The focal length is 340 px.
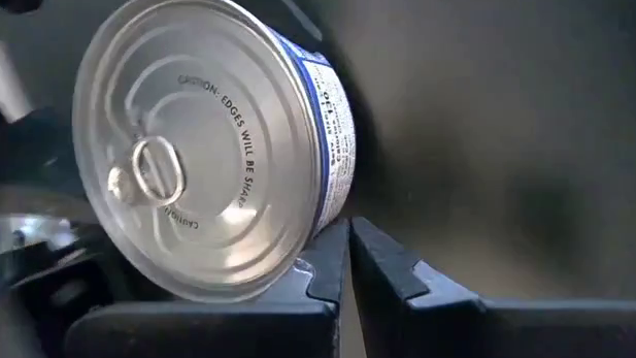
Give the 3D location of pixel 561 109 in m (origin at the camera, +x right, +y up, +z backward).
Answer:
(0.089, 0.025, -0.121)

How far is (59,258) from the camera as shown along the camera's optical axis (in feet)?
0.476

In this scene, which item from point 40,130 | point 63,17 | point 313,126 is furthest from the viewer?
point 63,17

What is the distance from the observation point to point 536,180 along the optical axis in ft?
0.412

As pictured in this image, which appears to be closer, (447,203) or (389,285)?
(389,285)

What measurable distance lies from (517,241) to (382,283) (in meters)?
0.089

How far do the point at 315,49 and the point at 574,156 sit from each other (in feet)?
0.361

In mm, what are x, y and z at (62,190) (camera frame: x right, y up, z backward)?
(-86, -4, -113)

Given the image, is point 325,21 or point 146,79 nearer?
point 146,79

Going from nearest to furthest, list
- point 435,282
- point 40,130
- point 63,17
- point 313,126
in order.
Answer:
point 435,282
point 313,126
point 40,130
point 63,17

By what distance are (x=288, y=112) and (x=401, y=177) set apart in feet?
0.218

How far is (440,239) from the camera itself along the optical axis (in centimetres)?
13.9

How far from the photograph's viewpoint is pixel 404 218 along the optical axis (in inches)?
5.61

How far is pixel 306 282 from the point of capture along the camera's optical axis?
65 mm

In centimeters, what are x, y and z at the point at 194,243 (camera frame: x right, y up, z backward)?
(-4.0, -2.1, -10.7)

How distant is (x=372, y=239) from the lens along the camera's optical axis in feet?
0.281

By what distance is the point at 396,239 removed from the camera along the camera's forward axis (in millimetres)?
144

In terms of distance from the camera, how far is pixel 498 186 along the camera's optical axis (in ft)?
0.426

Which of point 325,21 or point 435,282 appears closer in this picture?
point 435,282

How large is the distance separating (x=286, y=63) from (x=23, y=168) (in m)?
0.091

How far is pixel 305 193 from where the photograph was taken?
0.310ft

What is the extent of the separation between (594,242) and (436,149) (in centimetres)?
6.6

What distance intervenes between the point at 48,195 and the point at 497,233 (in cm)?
16.2
